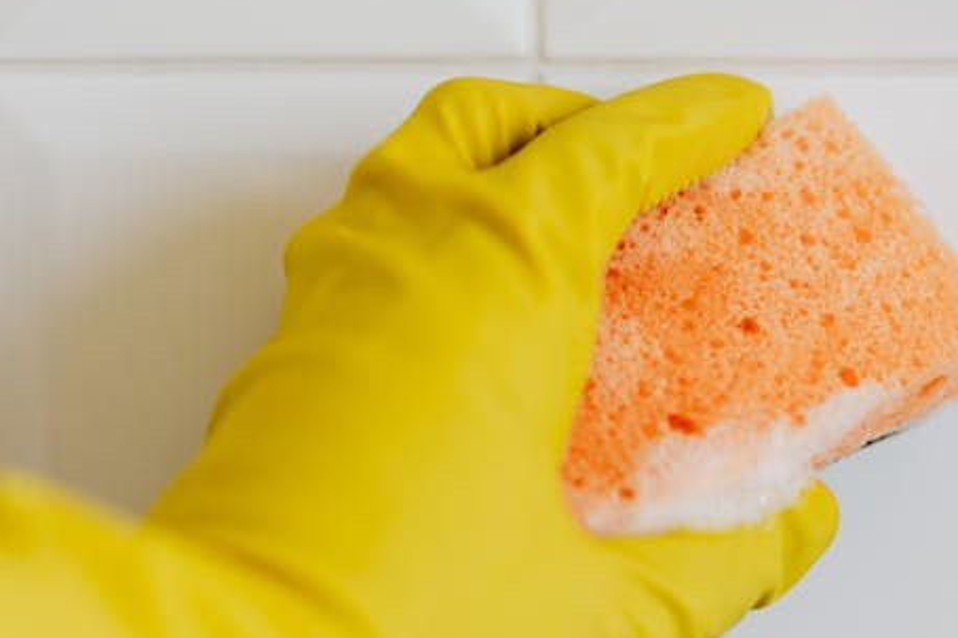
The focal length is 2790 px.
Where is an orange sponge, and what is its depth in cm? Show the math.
Location: (771, 332)
Edge pixels: (581, 514), (912, 199)
Span in the image = √((912 − 581)² + (514 − 199)²) = 457 px
Real span ≈ 8.0 cm
Depth = focal length × real span ÷ span in the image = 2790 × 8.0 ÷ 457 = 48.8 cm
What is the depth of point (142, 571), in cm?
39.8
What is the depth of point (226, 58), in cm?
52.5
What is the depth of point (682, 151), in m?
0.490
